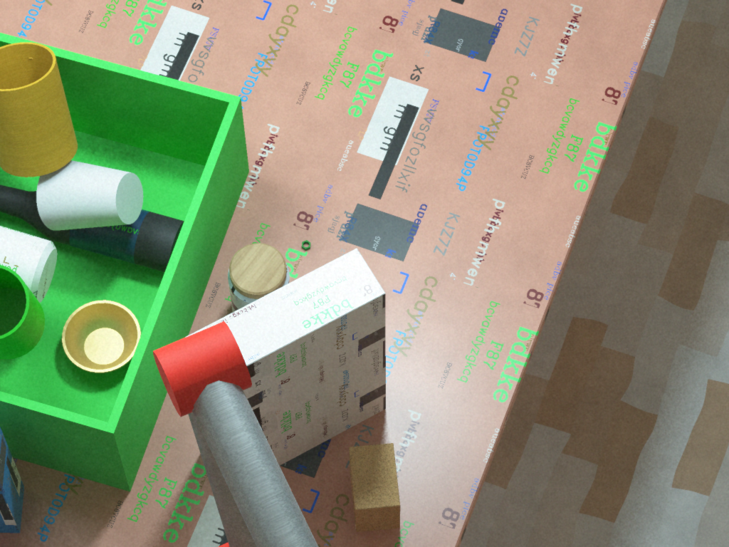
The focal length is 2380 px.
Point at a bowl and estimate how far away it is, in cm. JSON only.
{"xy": [101, 336], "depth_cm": 259.6}
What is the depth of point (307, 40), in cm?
276.0
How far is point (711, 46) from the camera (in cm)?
347.0
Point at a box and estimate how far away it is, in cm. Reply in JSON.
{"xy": [374, 487], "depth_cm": 245.1}
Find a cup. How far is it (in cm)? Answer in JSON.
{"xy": [88, 197], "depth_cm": 251.2}
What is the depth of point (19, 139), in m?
2.486
